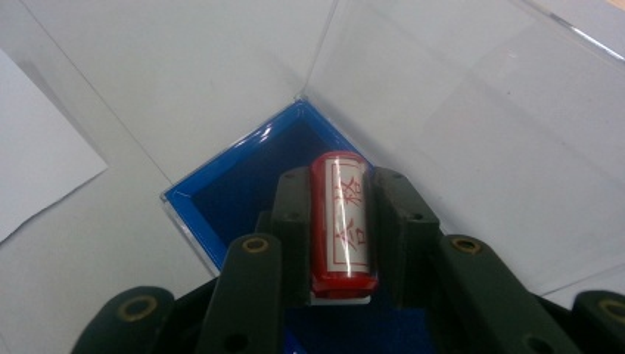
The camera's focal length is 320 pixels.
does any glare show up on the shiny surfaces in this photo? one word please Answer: yes
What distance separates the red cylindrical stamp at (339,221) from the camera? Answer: 8.6 centimetres
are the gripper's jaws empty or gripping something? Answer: they're gripping a small red cylinder.
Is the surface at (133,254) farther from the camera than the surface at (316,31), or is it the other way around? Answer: the surface at (316,31)
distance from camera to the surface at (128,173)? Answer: 16.5 centimetres
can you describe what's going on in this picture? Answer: a dark gripper is holding a small red cylinder with a white label and red characters on it. behind it is a blue, square container with a clear plastic part next to it, all on a pale surface. there's also a bit of something white, like paper, on the left.
